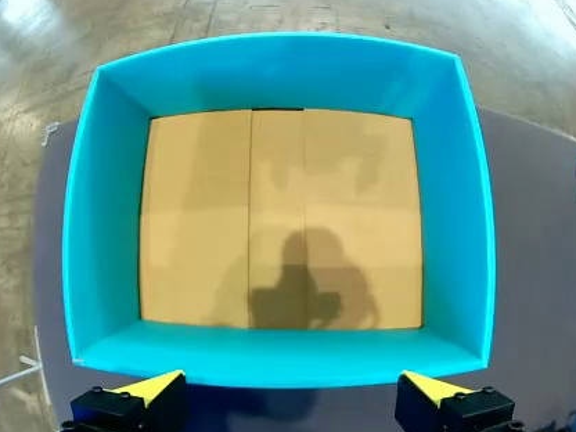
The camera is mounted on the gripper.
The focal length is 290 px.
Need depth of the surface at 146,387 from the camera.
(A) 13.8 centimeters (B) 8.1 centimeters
B
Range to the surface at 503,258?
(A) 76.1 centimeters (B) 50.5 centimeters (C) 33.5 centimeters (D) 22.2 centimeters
C
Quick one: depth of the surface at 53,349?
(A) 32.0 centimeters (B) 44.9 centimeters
A
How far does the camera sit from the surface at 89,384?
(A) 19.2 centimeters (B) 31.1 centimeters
B
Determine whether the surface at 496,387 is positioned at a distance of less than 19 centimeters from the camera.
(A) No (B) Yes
A
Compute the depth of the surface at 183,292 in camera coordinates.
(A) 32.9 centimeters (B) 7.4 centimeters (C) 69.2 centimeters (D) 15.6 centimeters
A
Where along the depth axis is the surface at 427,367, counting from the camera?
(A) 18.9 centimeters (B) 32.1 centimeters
A
